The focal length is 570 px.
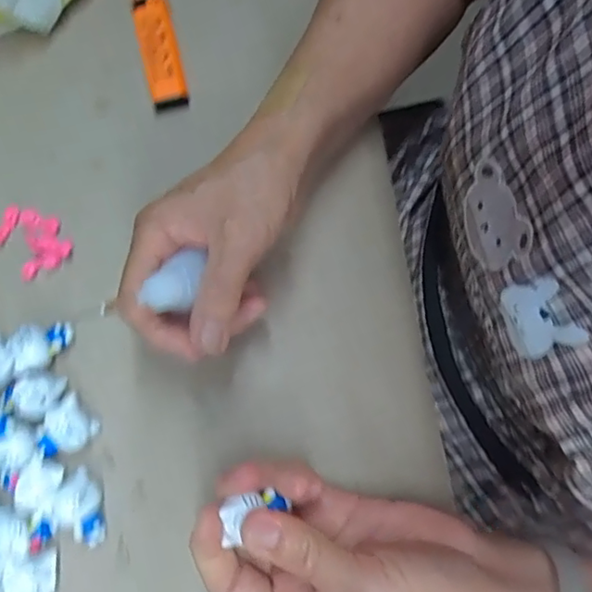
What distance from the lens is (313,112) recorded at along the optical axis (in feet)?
0.98

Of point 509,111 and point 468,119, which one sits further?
point 468,119

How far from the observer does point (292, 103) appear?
0.976ft

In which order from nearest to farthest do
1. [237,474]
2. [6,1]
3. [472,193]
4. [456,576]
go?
[456,576] → [237,474] → [472,193] → [6,1]

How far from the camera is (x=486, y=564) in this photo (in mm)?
248

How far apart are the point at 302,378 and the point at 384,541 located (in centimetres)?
10.1

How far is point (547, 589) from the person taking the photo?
24.5 centimetres

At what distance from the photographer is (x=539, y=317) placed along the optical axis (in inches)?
10.17

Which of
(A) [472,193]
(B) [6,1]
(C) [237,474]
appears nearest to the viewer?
(C) [237,474]

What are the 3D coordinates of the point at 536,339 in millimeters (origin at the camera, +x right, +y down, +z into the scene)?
(106, 20, 261)

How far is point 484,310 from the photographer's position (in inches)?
11.46

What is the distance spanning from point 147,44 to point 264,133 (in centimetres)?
13.8

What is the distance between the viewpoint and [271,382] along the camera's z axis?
32.4cm

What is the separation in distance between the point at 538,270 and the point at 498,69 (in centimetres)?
9.8

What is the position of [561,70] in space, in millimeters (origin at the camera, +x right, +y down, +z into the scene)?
(105, -89, 239)

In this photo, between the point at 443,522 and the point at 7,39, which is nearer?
the point at 443,522

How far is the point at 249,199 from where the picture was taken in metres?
0.27

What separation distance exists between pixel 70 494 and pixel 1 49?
0.918ft

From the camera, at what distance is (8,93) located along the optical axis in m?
0.34

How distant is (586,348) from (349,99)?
0.579 feet

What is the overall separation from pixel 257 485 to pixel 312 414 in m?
0.08

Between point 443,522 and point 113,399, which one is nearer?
point 443,522

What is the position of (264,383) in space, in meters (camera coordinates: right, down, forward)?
(-0.019, 0.050, 0.323)
